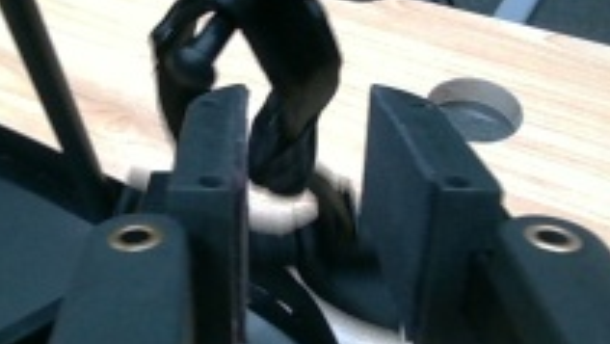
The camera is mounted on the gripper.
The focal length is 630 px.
At what distance from the camera does pixel <547, 290> appear? Roughly is fine. Don't use digits.
Answer:
sixty-five millimetres
Between pixel <440, 270> and pixel <524, 160>, how far is it? Roughly is fine. Don't use digits.
Answer:
two hundred fifty-three millimetres
Could you estimate how far pixel <440, 270> is from the camera? Roughly is fine. Don't use digits.
Answer:
eighty-one millimetres
Is pixel <484, 10> nearer the camera than pixel <192, 206>, or is it the reverse?
Answer:
pixel <192, 206>
If I drew a straight line from pixel <547, 290> to pixel <533, 65>, how long would it be? Roughly is fine. Don't use digits.
Answer:
three hundred twenty-five millimetres
Range to pixel <524, 160>? Roughly is fine. Don't use digits.
Answer:
three hundred eighteen millimetres
Estimate the distance between the camera and pixel <533, 65>. Roughly is fine. Don't use digits.
Answer:
three hundred sixty-four millimetres
what depth is pixel <527, 134> at
Roughly is fine. Don't use digits.
Answer:
three hundred twenty-nine millimetres
